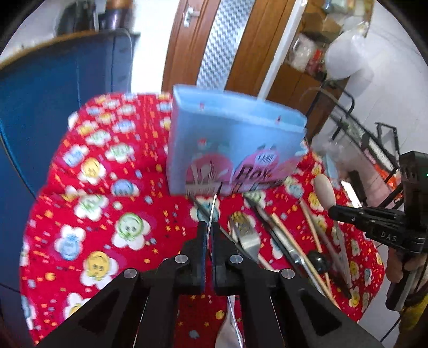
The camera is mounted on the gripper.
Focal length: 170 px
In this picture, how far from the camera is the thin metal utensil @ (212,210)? Looks like 0.186 m.
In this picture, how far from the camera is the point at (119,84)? Looks like 0.939 m.
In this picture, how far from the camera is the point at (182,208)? Looks like 0.180 m.
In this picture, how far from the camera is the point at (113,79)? Looks like 0.816 m.
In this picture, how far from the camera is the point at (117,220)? Looks like 0.149 m.
